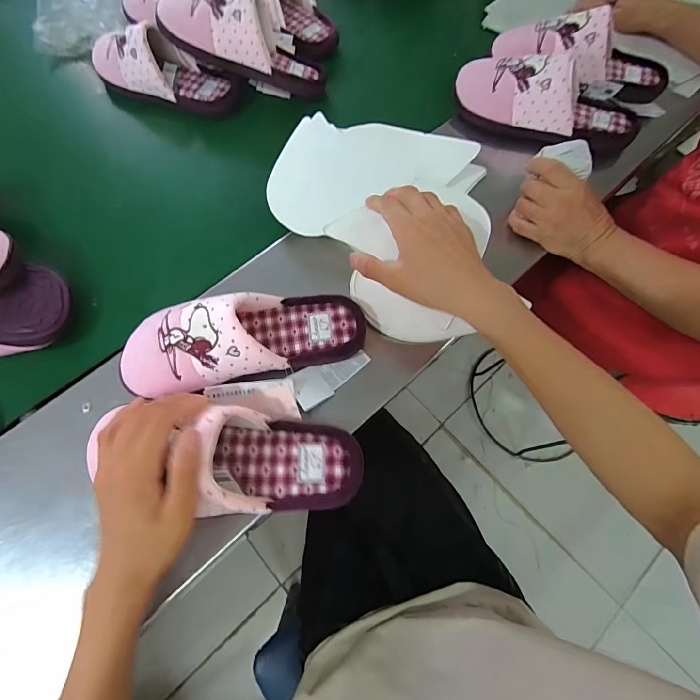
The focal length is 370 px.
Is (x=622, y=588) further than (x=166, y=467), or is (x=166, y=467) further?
(x=622, y=588)

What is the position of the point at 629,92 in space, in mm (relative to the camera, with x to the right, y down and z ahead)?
(409, -377, 562)

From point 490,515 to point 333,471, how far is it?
0.843 meters

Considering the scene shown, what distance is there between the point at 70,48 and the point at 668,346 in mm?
1010

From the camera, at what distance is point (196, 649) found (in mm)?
883

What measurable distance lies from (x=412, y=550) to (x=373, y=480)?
9.4cm

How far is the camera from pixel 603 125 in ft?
1.699

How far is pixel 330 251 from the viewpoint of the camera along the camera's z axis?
1.576ft

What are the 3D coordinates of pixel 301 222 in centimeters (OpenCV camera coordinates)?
(-6.1, -16.1, 46.4)

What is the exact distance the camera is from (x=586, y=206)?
0.441 meters

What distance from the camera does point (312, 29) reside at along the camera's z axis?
60.7cm

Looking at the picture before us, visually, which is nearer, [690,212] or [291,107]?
[690,212]

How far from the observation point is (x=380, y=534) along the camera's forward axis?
492 mm

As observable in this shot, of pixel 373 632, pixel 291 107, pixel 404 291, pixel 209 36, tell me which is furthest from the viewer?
pixel 291 107

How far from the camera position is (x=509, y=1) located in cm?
66.8

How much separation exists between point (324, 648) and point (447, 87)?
2.549 feet

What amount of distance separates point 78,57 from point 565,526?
1454mm

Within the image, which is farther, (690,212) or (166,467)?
(690,212)

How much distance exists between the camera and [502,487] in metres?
1.055

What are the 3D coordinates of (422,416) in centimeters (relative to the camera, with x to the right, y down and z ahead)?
(20.7, 19.1, 109.3)

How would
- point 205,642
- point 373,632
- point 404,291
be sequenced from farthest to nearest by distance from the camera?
point 205,642 → point 373,632 → point 404,291

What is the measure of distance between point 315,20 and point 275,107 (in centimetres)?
16.7

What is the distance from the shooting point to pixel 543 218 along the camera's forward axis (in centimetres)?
45.2
